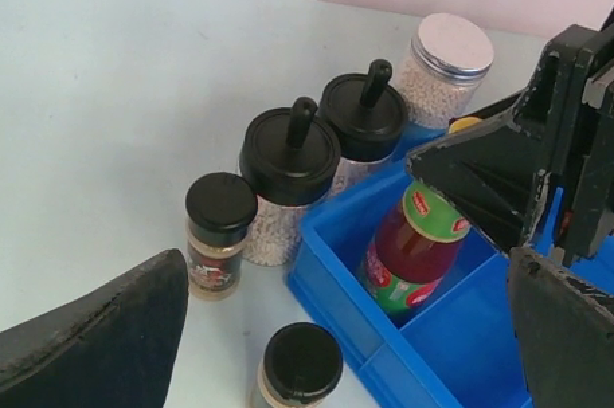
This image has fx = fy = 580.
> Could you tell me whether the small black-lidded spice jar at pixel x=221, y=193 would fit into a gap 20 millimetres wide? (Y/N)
N.
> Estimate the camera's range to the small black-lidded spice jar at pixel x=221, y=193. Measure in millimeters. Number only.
335
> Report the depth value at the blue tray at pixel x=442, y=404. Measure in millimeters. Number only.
320
